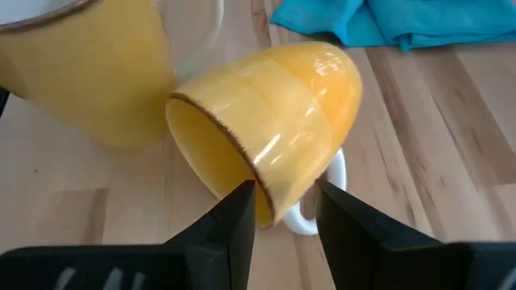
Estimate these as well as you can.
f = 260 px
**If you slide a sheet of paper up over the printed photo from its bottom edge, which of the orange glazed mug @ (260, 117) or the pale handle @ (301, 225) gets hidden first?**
the pale handle

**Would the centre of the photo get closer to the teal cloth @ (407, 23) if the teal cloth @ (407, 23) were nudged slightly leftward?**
yes

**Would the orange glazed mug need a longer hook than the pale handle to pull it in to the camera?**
no

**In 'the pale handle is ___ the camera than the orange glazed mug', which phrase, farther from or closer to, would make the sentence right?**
farther from

